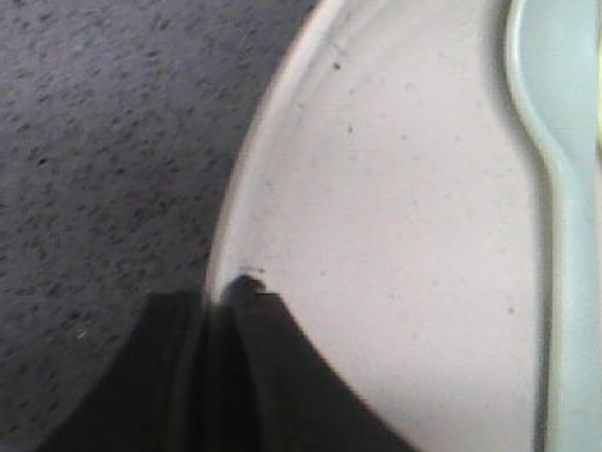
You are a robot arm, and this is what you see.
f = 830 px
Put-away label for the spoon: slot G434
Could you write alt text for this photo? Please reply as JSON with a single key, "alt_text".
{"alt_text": "Close-up of a pale blue-green spoon on a whitish round dish, resting on a dark speckled surface, with dark gripper fingers at the bottom edge."}
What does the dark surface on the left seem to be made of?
It looks like speckled stone or a stone-effect material.
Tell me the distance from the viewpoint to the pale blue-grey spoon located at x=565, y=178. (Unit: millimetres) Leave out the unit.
198
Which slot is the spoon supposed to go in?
Slot G434
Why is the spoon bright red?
The spoon isn't red; it's a pale blue-green.
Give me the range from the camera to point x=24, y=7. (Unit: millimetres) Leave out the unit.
272
